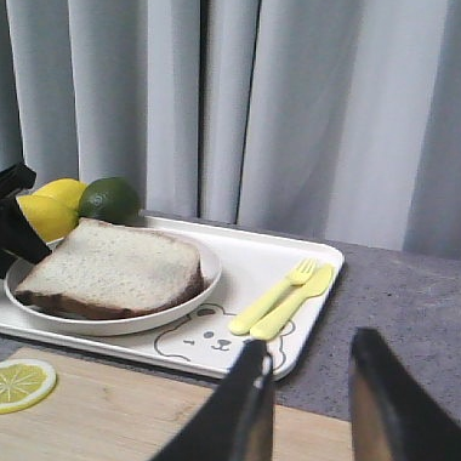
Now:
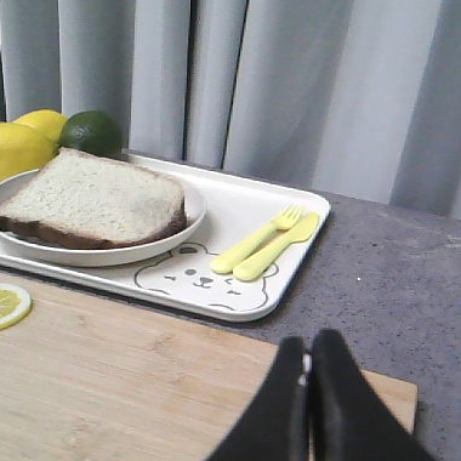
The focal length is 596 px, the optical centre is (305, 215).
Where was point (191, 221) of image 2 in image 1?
[207, 282]
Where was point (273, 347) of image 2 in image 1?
[292, 410]
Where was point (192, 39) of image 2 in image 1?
[202, 102]
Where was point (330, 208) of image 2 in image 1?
[343, 258]
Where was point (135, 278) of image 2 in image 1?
[155, 344]
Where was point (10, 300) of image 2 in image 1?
[36, 376]
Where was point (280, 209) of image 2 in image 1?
[294, 263]
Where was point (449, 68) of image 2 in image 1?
[452, 116]
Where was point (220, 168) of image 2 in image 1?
[234, 223]
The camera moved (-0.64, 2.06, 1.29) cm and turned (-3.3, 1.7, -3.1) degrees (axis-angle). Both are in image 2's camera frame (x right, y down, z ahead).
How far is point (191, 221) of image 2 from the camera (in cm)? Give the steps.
Same point in image 1: (207, 282)
Lens distortion: small
With the camera's turn undone = (207, 282) rotated by (3.3, -1.7, 3.1) degrees = (187, 242)
Shift in y = 242 - 221 = 21 px
Pixels from centre = 242 - 215 = 27 px
Depth = (focal length * move down - pixels from centre * move ahead) / shift = (596 * 2.06 - 27 * 1.29) / 21 = (1227.76 - 34.83) / 21 = 1192.93 / 21 = 56.8 cm
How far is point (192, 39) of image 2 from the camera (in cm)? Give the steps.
Same point in image 1: (202, 102)
Lens distortion: small
With the camera's turn undone = (202, 102) rotated by (3.3, -1.7, 3.1) degrees = (190, 59)
Shift in y = 59 - 39 = 20 px
Pixels from centre = 59 - 215 = -156 px
Depth = (focal length * move down - pixels from centre * move ahead) / shift = (596 * 2.06 - (-156) * 1.29) / 20 = (1227.76 - (-201.24)) / 20 = 1429 / 20 = 71.5 cm
